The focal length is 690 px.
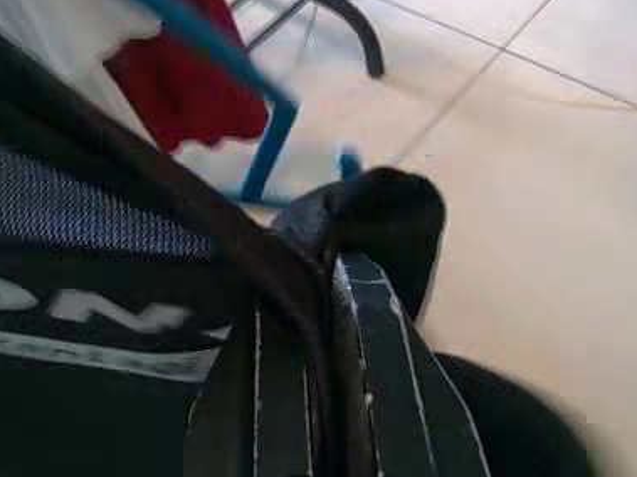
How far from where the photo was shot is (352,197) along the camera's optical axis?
0.377 feet

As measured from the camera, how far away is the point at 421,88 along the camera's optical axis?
3.716 ft

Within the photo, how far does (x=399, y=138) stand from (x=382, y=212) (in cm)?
100.9

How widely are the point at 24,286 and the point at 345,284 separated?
7.5 cm

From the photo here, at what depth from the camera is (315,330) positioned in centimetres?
8.3

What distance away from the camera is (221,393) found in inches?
3.01

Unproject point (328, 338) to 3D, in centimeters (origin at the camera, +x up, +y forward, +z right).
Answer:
(-1.2, 8.4, 0.1)

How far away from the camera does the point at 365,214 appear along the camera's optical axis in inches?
4.52

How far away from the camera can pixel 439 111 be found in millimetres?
1110

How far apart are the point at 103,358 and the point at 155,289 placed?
0.043 m

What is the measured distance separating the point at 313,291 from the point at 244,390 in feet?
0.061

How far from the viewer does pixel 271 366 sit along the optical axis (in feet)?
0.255

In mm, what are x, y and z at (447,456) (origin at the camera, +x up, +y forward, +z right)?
(-21, 70, 13)

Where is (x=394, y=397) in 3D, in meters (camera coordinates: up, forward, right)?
(-0.016, 0.074, 0.008)

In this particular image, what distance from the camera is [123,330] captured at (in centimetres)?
13.5

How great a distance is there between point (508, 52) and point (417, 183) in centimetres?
107.7

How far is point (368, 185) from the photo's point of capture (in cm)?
11.9

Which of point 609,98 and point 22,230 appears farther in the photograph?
point 609,98

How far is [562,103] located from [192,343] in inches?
40.78
